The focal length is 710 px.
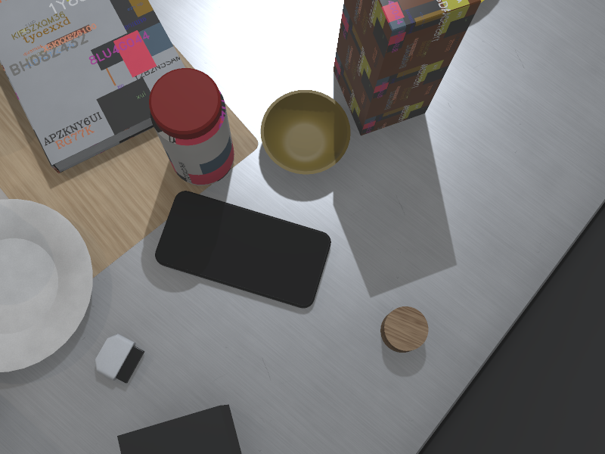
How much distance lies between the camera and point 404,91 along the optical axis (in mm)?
613

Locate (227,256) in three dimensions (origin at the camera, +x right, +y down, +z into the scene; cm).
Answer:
(-6.8, 2.7, 64.7)

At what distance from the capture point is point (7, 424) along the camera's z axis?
61.6 cm

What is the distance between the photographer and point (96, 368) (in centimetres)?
61.9

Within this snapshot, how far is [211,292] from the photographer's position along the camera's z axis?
25.50 inches

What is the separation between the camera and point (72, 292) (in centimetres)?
63.2

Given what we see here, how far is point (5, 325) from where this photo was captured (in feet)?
2.070

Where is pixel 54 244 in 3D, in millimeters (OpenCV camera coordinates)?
(-225, 15, 644)

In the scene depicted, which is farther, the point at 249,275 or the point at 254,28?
the point at 254,28

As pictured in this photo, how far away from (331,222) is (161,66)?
218mm

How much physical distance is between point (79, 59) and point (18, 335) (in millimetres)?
261

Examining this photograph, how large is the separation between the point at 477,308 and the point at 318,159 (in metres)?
0.202

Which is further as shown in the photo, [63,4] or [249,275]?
[63,4]

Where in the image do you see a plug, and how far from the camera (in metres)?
(118, 358), 0.620 metres

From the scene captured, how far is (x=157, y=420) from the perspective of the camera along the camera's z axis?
62.0cm

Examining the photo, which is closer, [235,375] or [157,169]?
[235,375]

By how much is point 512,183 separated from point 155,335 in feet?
1.190

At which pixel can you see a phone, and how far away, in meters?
(243, 249), 0.649 meters

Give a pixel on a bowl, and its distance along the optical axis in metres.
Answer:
(305,132), 0.682 metres

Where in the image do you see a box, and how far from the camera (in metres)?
(396, 55), 0.534 metres

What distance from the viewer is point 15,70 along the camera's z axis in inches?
26.29
